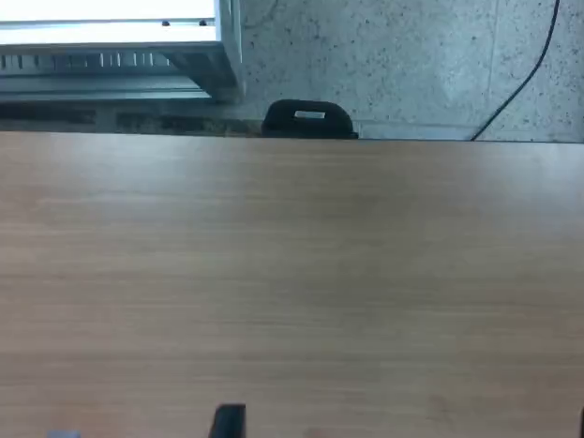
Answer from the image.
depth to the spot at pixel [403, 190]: 21.8 in.
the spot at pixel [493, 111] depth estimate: 49.7 in.
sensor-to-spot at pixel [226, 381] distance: 22.5 in.
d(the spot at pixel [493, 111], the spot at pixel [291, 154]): 33.9 in.
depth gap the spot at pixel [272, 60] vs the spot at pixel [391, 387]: 24.8 in.
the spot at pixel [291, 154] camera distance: 21.4 in.
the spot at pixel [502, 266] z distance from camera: 22.5 in.
